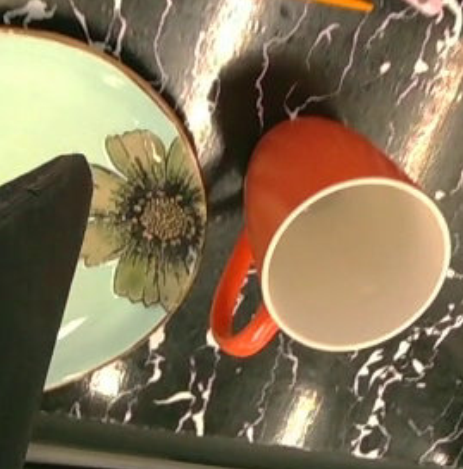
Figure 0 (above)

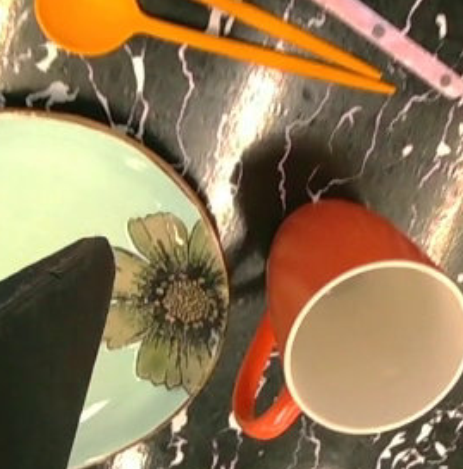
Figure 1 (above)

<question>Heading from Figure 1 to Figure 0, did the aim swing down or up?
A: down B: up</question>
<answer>A</answer>
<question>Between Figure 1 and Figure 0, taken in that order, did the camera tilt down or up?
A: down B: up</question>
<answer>A</answer>
